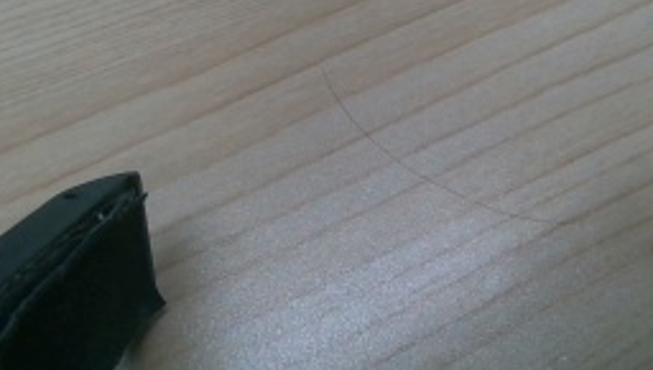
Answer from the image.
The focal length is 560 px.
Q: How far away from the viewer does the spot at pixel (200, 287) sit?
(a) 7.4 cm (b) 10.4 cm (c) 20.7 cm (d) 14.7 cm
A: (b) 10.4 cm
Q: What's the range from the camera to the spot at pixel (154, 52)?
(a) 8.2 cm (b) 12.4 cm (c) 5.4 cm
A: (b) 12.4 cm
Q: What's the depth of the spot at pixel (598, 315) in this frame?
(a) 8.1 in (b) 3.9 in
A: (b) 3.9 in
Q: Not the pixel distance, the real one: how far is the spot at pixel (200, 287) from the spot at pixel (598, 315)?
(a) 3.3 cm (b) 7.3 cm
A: (b) 7.3 cm
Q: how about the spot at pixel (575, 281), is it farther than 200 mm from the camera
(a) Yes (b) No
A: (b) No
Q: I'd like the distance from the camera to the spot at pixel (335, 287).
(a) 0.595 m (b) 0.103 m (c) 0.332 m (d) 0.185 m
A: (b) 0.103 m
